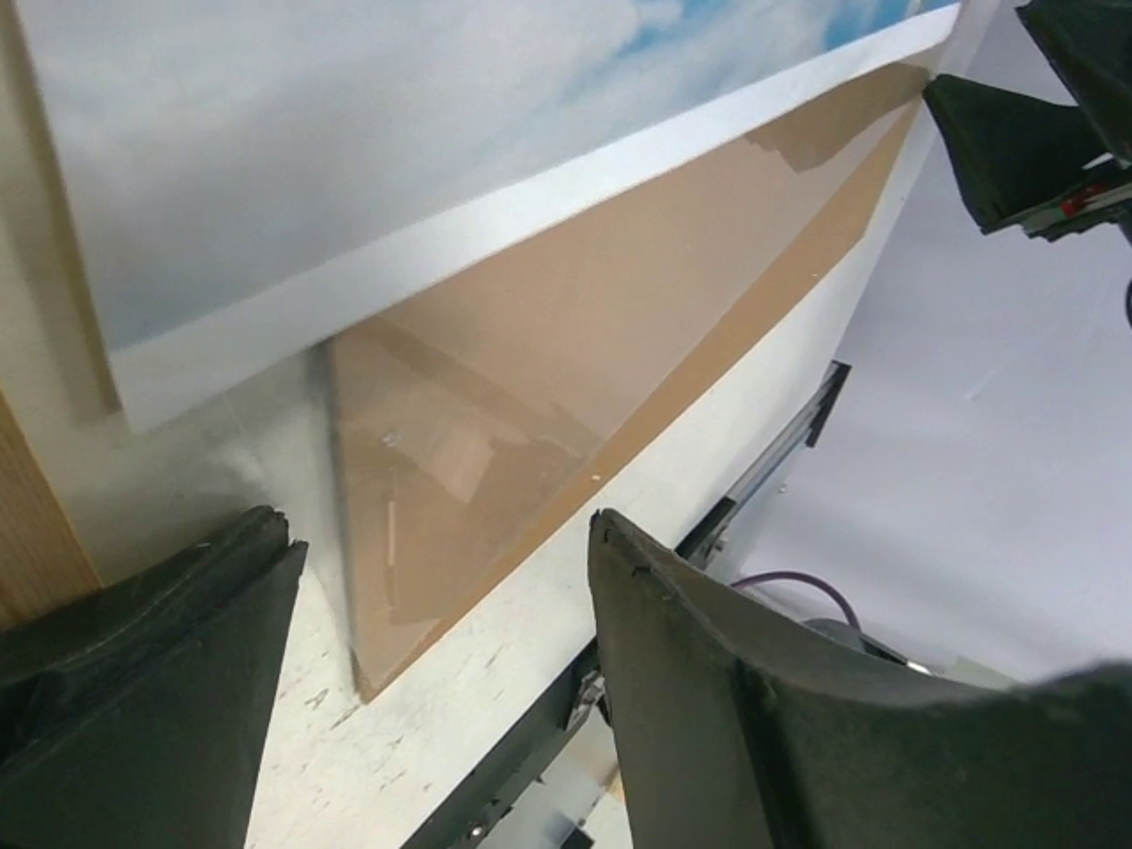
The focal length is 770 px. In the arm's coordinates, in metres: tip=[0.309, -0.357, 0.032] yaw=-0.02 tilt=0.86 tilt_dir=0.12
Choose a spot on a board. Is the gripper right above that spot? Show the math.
Board: at (635, 301)
Going straight down, the gripper lands at: (348, 460)
Error right in the picture ≈ 0.115 m
Error up in the picture ≈ -0.020 m (measured in the arm's xy plane; from this camera angle, the point appears above the landing spot)
Picture right, in the arm's axes = (cos(yaw), sin(yaw)) = (cos(-0.02), sin(-0.02)) = (1.000, -0.020)
Picture up, in the arm's axes = (-sin(yaw), cos(yaw)) = (0.020, 1.000)
Move = error right × picture right + error up × picture up = 0.115 × (1.000, -0.020) + (-0.020) × (0.020, 1.000) = (0.115, -0.022) m
New position = tip + move = (0.309, -0.357) + (0.115, -0.022) = (0.424, -0.379) m
Distance to move = √(0.115² + (-0.022)²) = 0.117 m
Lined up (within 0.02 m)? 0.117 ≥ 0.02, so no
